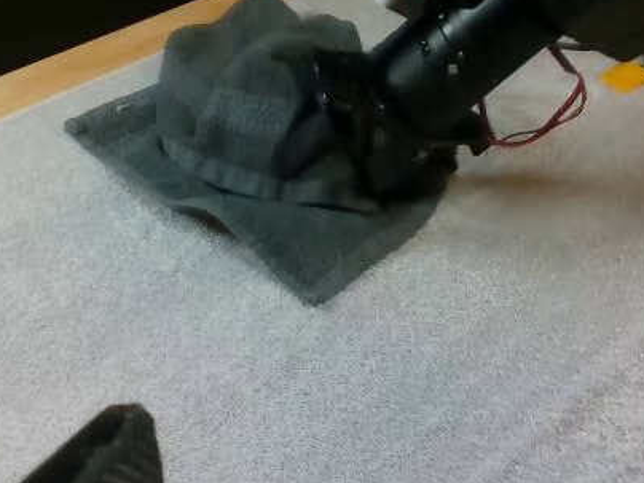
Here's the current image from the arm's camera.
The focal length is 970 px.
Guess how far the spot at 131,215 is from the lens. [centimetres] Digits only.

61.2

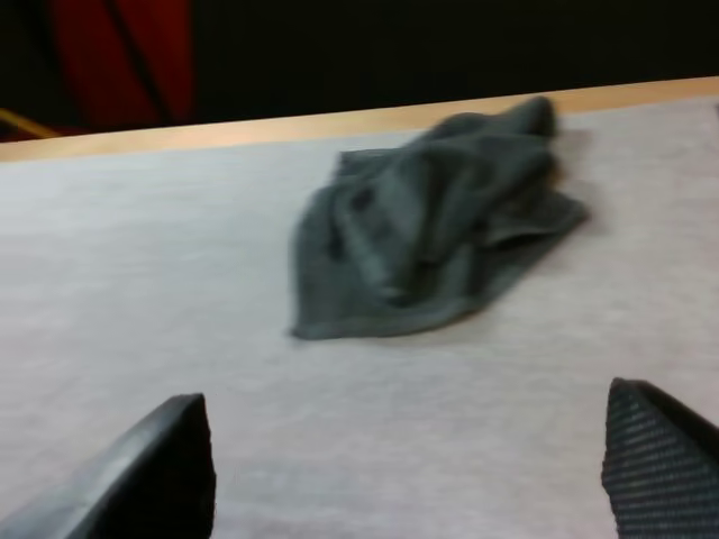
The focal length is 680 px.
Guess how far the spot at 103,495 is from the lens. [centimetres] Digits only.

7.7

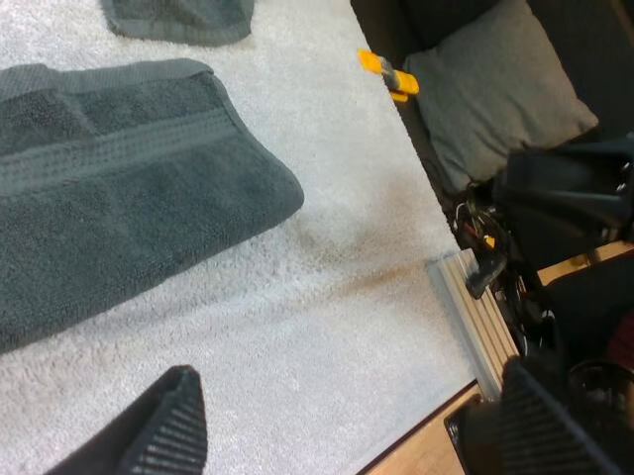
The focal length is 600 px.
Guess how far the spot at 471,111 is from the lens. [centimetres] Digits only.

123.3

